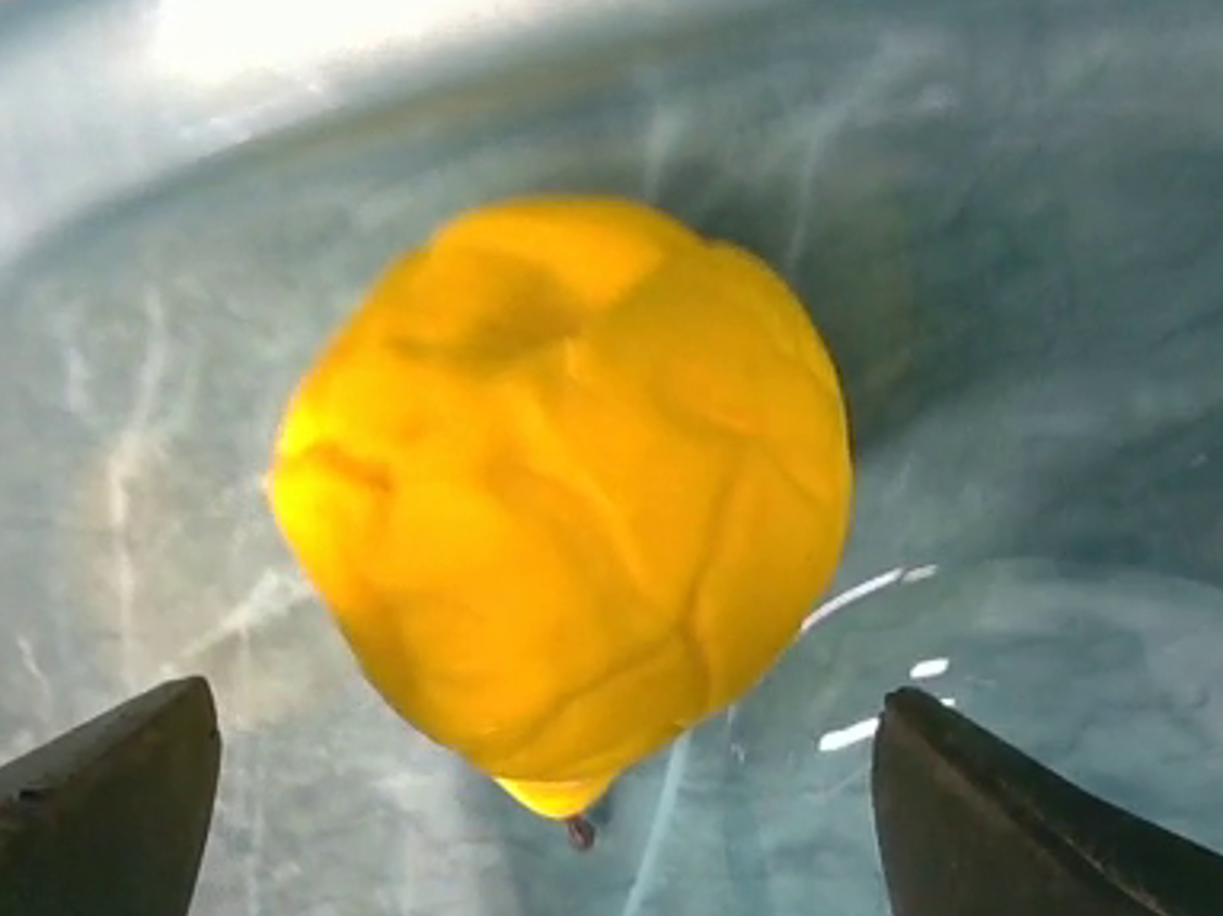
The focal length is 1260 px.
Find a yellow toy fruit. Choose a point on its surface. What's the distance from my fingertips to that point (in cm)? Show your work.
Where the fingertips would meet: pixel (535, 714), depth: about 14.9 cm
Yellow toy fruit: pixel (563, 518), depth: about 12.0 cm
Ahead = object depth - fingertip depth = 12.0 - 14.9 = -2.9 cm
Right of the fingertips: about 0.4 cm
Down from the fingertips: about -2.2 cm
Total distance = sqrt(ahead^2 + right^2 + down^2) = sqrt((-2.9)^2 + 0.4^2 + (-2.2)^2) = 3.7 cm
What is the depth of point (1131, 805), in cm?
17.5
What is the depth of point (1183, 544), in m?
0.15
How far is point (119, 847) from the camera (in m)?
0.12
